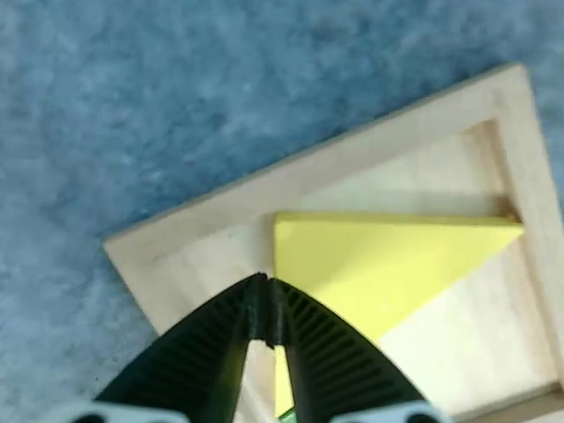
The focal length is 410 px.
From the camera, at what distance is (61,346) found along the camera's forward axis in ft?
0.457

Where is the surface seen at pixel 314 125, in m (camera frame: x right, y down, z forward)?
(0.009, -0.023, 0.113)

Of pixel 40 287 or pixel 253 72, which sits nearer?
pixel 253 72

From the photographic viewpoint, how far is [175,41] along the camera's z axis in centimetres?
10.6

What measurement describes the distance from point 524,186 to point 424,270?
3.5 cm

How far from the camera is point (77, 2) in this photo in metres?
0.104

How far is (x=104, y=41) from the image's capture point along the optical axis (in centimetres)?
10.7

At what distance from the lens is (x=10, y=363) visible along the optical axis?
0.465 ft

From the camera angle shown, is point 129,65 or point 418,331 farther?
point 418,331

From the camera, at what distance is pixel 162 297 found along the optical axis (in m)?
0.125

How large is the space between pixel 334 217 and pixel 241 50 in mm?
51

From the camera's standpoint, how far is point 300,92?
0.110m

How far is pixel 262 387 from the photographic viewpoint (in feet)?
0.461

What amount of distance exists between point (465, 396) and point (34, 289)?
146mm

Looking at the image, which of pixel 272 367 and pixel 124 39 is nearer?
pixel 124 39

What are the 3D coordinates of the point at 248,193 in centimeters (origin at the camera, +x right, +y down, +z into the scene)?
(-0.9, -0.5, 11.3)

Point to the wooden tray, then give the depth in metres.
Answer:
[294, 176], 0.111 metres
